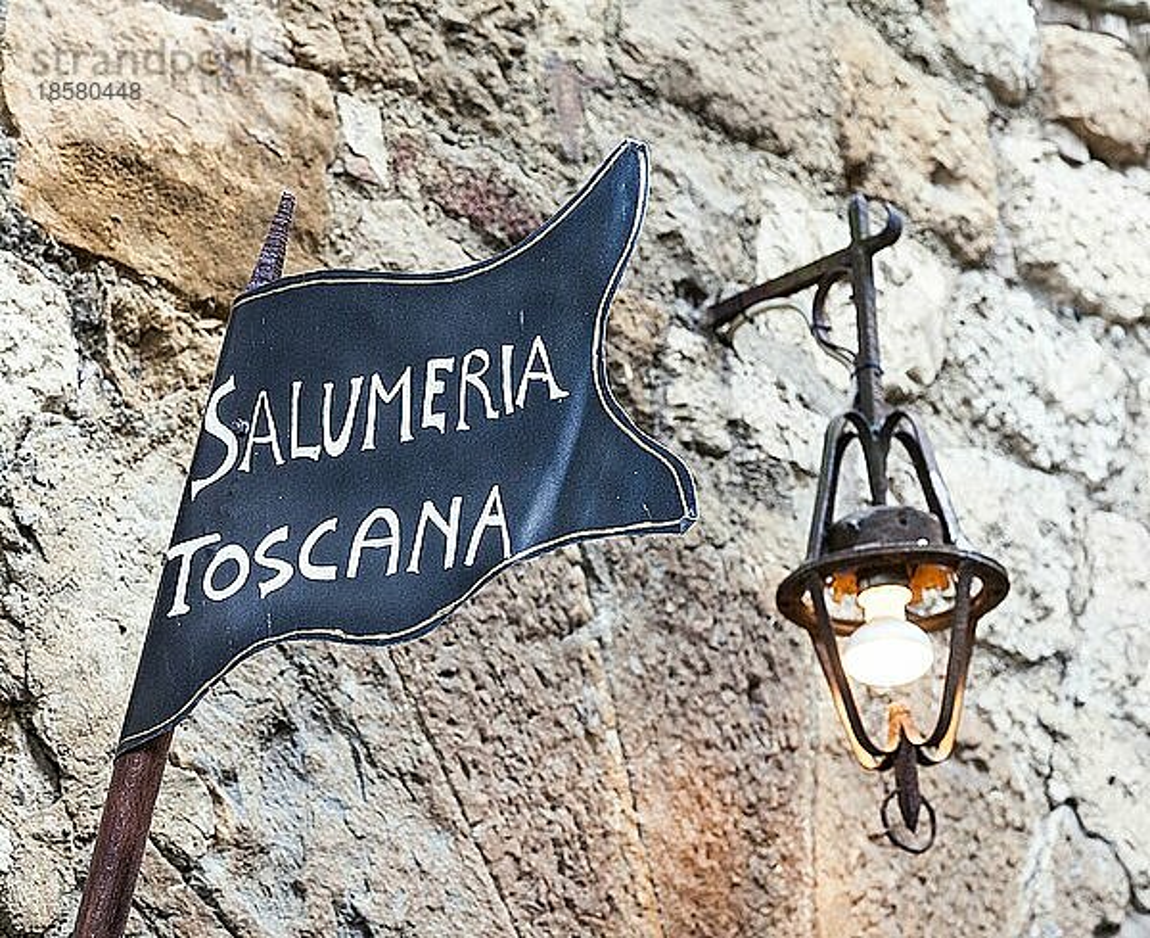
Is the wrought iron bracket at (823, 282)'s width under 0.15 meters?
nope
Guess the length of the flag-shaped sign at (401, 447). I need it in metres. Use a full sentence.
The real-world length of the flag-shaped sign at (401, 447) comes to approximately 0.48 meters.
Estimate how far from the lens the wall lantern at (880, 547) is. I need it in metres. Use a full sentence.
Measured from the camera, the wall lantern at (880, 547) is 2.42 meters away.
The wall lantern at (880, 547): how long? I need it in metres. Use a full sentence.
From one end to the other, the wall lantern at (880, 547) is roughly 0.52 meters.
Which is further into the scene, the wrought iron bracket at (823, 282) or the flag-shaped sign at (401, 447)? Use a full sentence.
Measured from the camera, the farther of the wrought iron bracket at (823, 282) and the flag-shaped sign at (401, 447) is the wrought iron bracket.
